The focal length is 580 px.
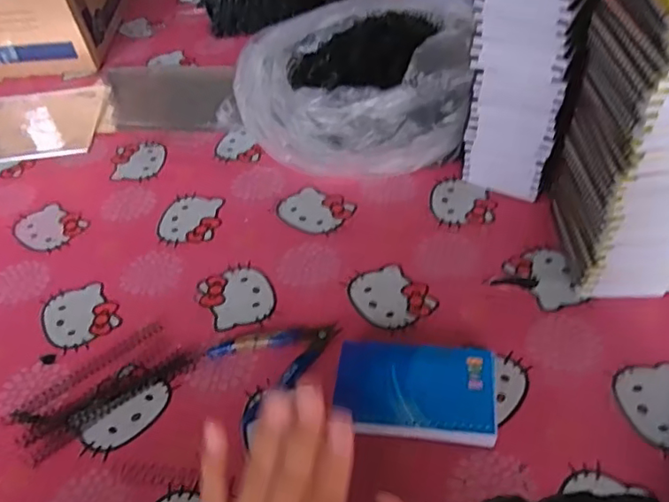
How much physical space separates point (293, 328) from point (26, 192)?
440 mm

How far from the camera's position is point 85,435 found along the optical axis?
50.3 centimetres

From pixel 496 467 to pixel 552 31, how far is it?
381 mm

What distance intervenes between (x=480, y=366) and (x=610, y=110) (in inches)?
9.45

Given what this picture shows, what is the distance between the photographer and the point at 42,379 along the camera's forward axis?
548mm

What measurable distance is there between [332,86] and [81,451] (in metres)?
0.484

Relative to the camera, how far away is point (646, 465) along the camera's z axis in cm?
44.5

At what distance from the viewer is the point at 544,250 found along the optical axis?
61.4cm

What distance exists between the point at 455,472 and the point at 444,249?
0.252m

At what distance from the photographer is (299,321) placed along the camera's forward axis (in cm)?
57.5

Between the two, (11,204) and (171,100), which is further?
(171,100)

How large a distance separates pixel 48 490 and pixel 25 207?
0.397 meters

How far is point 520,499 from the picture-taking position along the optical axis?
0.435 m

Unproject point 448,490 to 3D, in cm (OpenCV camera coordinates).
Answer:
(8.9, 18.7, 44.4)

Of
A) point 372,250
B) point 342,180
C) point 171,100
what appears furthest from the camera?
point 171,100

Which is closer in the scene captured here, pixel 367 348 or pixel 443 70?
pixel 367 348

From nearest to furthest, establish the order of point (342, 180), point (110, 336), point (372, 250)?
point (110, 336)
point (372, 250)
point (342, 180)

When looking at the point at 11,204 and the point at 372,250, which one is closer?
the point at 372,250

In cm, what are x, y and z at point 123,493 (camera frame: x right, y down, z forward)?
(-17.1, 19.7, 46.5)

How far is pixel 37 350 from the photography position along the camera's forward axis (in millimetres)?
571

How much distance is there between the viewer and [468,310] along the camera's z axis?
567 millimetres

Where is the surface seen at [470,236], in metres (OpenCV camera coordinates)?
(0.151, -0.015, 0.641)

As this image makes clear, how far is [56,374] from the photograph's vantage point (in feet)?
1.807
